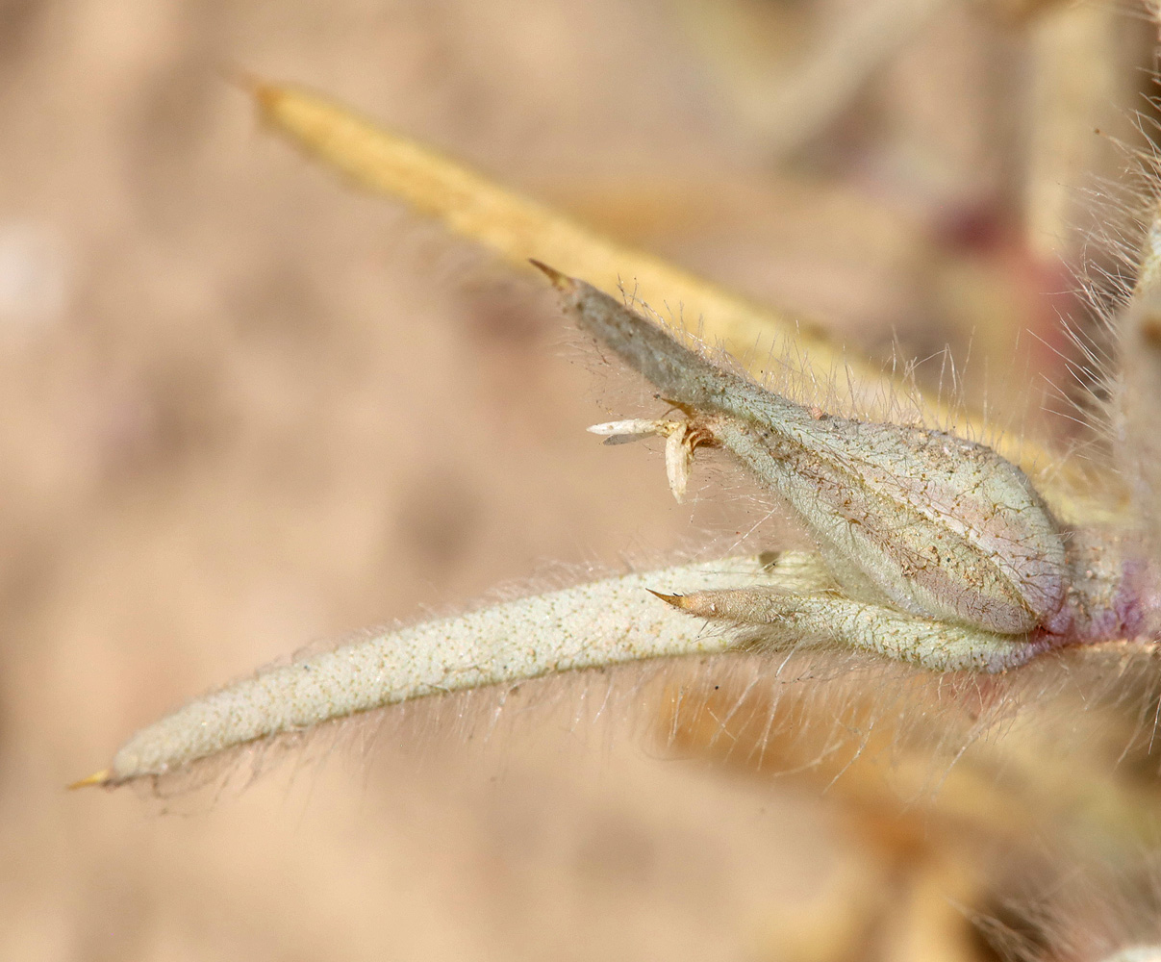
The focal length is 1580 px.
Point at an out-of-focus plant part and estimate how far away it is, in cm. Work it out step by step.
Pixel: (639, 271)
Opposite edges: (256, 97), (1097, 510)
Apparent span = √((1097 − 256)² + (510 − 97)²) = 937 px
Real span ≈ 1.7 cm
Distance = focal length × real span ÷ apparent span = 1580 × 1.7 ÷ 937 = 2.9 cm
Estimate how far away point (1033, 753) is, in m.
0.031
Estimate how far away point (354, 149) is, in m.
0.029
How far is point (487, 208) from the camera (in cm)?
2.9
